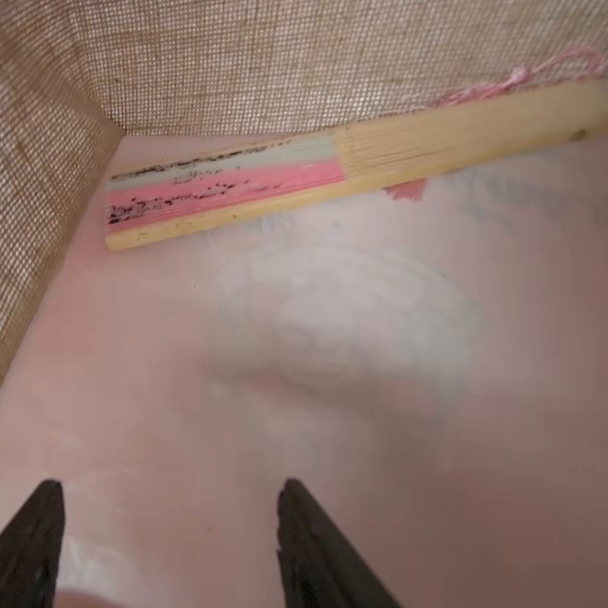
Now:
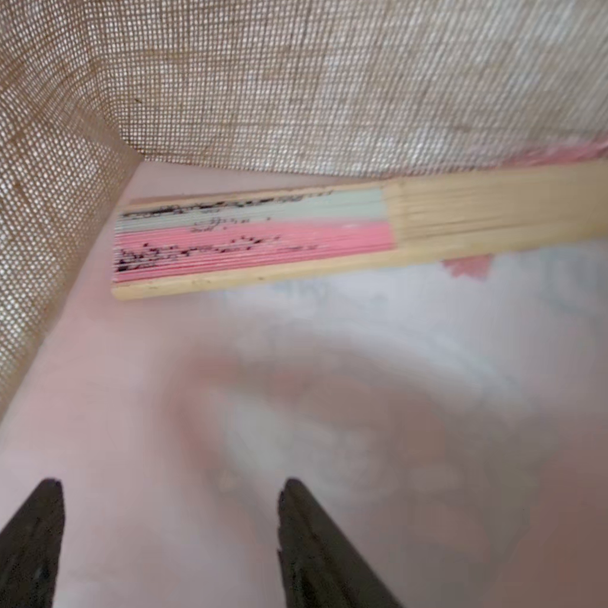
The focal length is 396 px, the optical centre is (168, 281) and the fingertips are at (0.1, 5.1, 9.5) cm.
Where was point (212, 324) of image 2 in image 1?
[196, 263]
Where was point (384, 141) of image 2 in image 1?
[332, 98]
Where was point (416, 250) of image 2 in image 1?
[362, 179]
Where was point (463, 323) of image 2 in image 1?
[405, 237]
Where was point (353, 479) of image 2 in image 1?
[323, 371]
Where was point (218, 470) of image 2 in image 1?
[209, 379]
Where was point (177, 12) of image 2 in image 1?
out of view
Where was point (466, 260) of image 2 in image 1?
[403, 185]
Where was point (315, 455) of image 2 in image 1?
[291, 357]
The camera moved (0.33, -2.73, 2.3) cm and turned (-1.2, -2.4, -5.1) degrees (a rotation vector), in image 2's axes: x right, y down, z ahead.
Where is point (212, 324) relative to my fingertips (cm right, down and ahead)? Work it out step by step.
Match in image 1: (196, 263)
Lens distortion: small
Without the rotation = (196, 263) rotated by (1.2, 2.4, 5.1) degrees = (215, 258)
Parallax in y = 258 - 324 = -66 px
Pixels from centre = 258 - 281 = -23 px
Depth = (focal length · move down - pixels from centre · move ahead) / parallax = (396 · (-2.73) - (-23) · 2.3) / (-66) = (-1081.08 - (-52.9)) / (-66) = -1028.18 / (-66) = 15.6 cm
Right of the camera = (x - centre x) · depth / focal length = (212 - 168) · 15.6 / 396 = 1.7 cm
Down from the camera = (y - centre y) · depth / focal length = (324 - 281) · 15.6 / 396 = 1.7 cm
From the fingertips = (right, down, depth) - fingertips = (1.7, 1.7, 15.6) - (0.1, 5.1, 9.5) = (1.6, -3.4, 6.1) cm
Would closing now pinch that exact spot? no
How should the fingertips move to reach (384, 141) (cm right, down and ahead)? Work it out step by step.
Match in image 1: (332, 98)
Lens distortion: small, but non-square pixels can throw off triangulation
Estimated depth ≈ 17.1 cm
Right of the camera ≈ 9.4 cm
Down from the camera ≈ -5.6 cm
From the fingertips = (right, down, depth) - fingertips = (9.4, -5.6, 17.1) - (0.1, 5.1, 9.5) = (9.3, -10.7, 7.6) cm
Would closing now pinch that exact spot? no
